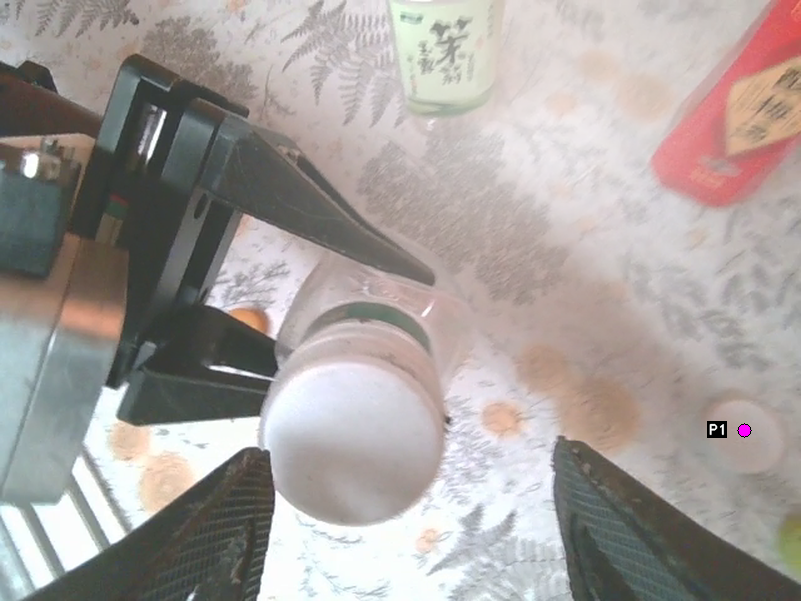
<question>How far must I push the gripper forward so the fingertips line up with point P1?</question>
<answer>13.5 cm</answer>
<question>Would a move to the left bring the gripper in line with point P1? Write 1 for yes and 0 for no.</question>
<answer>0</answer>
